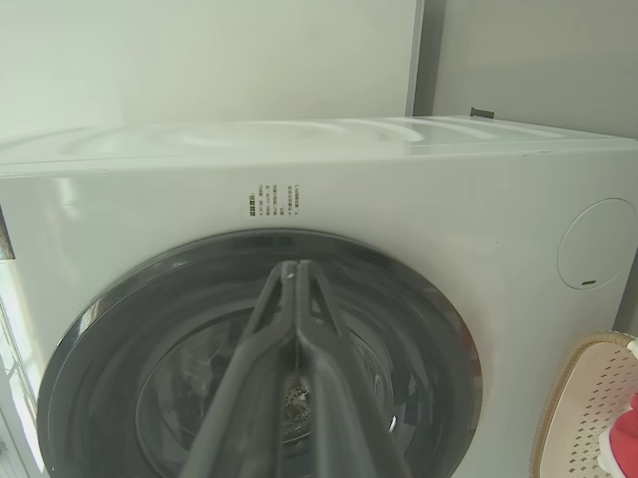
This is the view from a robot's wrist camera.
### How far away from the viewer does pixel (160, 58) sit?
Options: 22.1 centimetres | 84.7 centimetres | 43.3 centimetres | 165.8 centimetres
84.7 centimetres

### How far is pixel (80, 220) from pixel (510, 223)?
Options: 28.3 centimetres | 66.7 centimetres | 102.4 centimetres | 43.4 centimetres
43.4 centimetres

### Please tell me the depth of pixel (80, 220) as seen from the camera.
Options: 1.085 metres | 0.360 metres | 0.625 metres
0.360 metres

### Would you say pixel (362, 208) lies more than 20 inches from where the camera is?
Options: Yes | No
No

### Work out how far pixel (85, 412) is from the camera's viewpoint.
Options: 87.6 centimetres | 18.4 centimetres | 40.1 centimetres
40.1 centimetres

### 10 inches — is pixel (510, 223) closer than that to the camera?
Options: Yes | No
No

